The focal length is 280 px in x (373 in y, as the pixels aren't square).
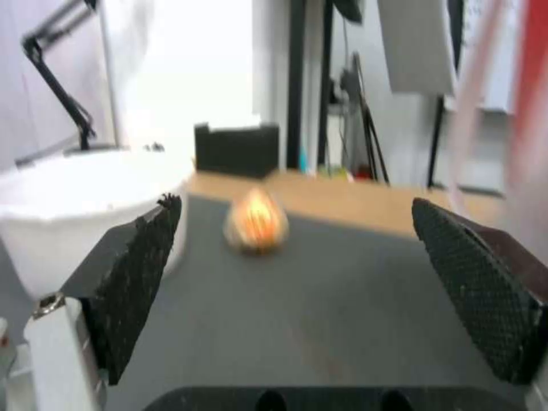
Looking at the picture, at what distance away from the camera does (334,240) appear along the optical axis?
444 mm

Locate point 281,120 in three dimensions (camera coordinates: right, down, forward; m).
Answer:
(0.021, -0.223, 1.006)

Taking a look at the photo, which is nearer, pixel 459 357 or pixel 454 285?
pixel 454 285

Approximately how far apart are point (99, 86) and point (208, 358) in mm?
933

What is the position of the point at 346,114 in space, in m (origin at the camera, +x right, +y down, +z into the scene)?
(0.457, -0.428, 1.789)

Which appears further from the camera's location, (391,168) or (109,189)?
(391,168)

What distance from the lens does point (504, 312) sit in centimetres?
7.5

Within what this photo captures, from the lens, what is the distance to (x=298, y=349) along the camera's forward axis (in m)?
0.264

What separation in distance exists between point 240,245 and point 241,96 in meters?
0.465

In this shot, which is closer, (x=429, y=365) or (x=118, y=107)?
(x=429, y=365)

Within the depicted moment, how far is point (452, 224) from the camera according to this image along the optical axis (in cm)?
9.8

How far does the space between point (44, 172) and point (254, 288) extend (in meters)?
0.324

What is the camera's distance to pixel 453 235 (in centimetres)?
9.7

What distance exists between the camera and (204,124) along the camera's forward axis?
0.715 m

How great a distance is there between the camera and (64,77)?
0.944 m

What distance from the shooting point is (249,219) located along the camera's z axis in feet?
1.252

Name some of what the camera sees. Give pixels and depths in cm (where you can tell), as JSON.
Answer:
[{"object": "bowl", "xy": [74, 211]}, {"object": "food bag", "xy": [257, 224], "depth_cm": 38.0}]

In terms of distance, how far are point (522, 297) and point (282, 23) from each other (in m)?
0.982
